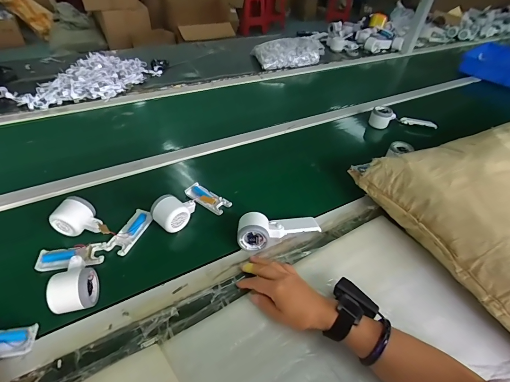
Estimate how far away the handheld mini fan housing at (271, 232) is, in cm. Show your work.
Edges: (237, 231), (321, 231)
Physical size ≈ 16.1 cm
Size in the image = 321 - 237 = 84 px
Focal length ≈ 290 px
Depth = focal length × physical size / size in the image = 290 × 16.1 / 84 = 55.6 cm
